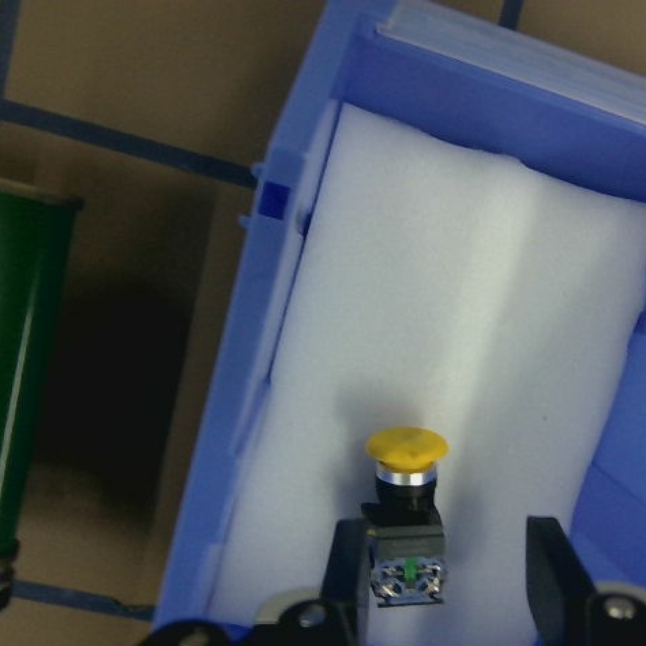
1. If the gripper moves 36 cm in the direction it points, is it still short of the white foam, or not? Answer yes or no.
no
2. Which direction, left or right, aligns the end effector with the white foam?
Confirmed: right.
